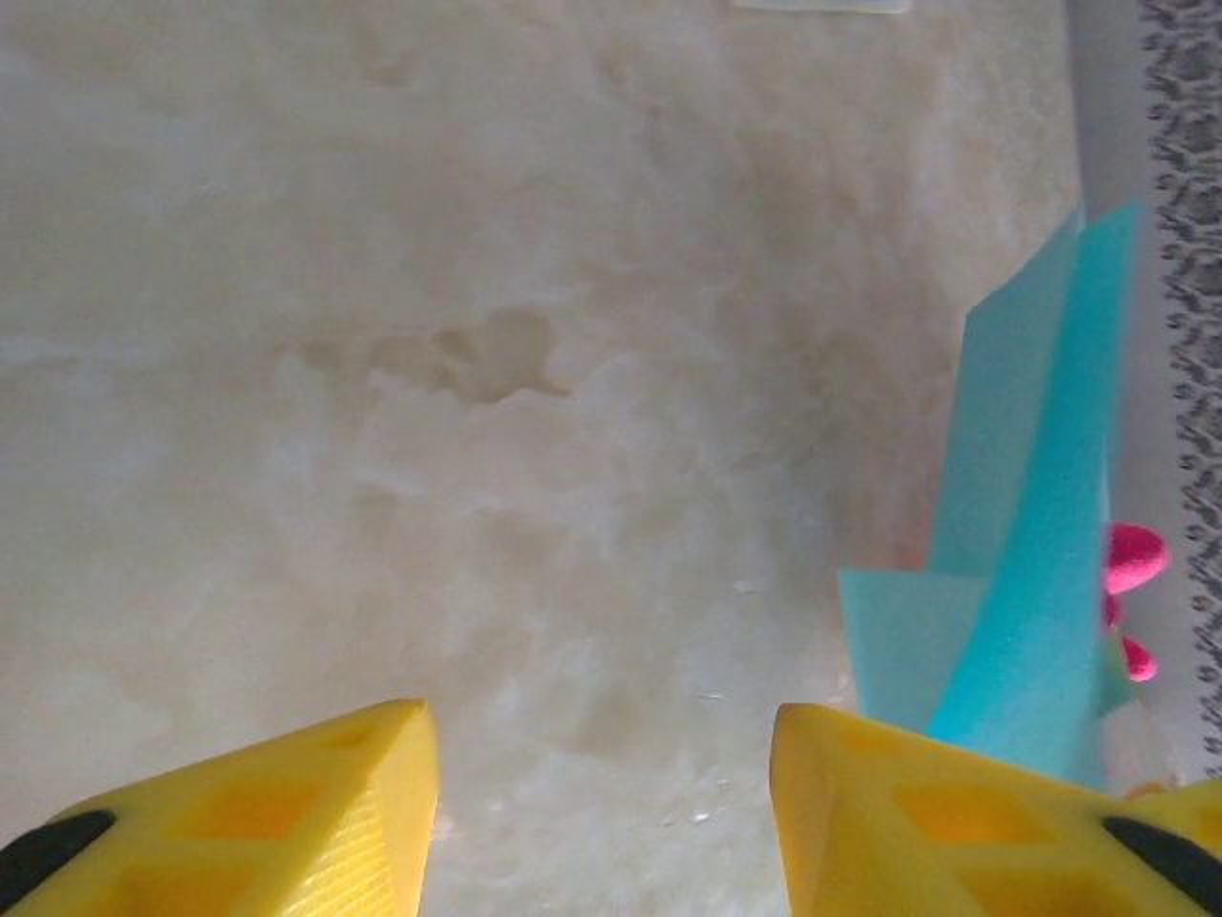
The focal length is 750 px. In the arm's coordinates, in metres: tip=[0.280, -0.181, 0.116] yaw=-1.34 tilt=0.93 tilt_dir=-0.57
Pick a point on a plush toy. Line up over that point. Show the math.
Plush toy: pixel (1138, 554)
Where the gripper would land: (284, 659)
Offset right in the image ≈ 0.396 m
Offset up in the image ≈ 0.029 m
Image right, in the arm's axes = (cos(yaw), sin(yaw)) = (cos(-1.34), sin(-1.34)) = (0.229, -0.973)
Image up, in the arm's axes = (-sin(yaw), cos(yaw)) = (0.973, 0.229)
Move = offset right · image right + offset up · image up = 0.396 · (0.229, -0.973) + 0.029 · (0.973, 0.229) = (0.119, -0.379) m
Goal = tip + move = (0.280, -0.181) + (0.119, -0.379) = (0.399, -0.560) m
Length of the move = √(0.119² + (-0.379)²) = 0.397 m
Lined up before moving (within 0.02 m)? 0.397 ≥ 0.02, so no
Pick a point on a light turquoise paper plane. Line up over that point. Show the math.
Light turquoise paper plane: pixel (1024, 658)
Where the gripper would land: (284, 659)
Offset right in the image ≈ 0.169 m
Offset up in the image ≈ -0.004 m
Image right, in the arm's axes = (cos(yaw), sin(yaw)) = (cos(-1.34), sin(-1.34)) = (0.229, -0.973)
Image up, in the arm's axes = (-sin(yaw), cos(yaw)) = (0.973, 0.229)
Move = offset right · image right + offset up · image up = 0.169 · (0.229, -0.973) + (-0.004) · (0.973, 0.229) = (0.035, -0.165) m
Goal = tip + move = (0.280, -0.181) + (0.035, -0.165) = (0.315, -0.346) m
Length of the move = √(0.035² + (-0.165)²) = 0.169 m
Lined up before moving (within 0.02 m)? 0.169 ≥ 0.02, so no
